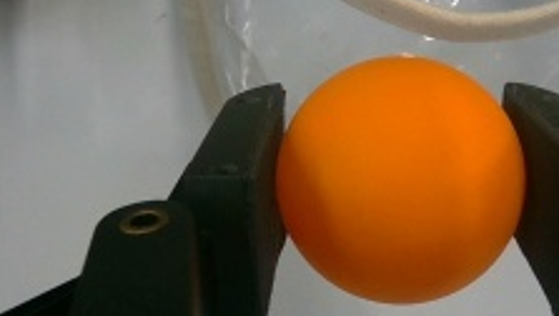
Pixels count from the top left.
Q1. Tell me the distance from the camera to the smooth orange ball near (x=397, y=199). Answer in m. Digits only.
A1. 0.082

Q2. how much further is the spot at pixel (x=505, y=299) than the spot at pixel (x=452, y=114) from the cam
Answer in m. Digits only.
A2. 0.193

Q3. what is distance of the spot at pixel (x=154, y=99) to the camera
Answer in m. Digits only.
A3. 0.357

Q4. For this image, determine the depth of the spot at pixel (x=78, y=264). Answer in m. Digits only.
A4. 0.335

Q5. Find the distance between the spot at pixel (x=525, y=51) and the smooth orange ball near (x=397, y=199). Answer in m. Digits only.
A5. 0.276

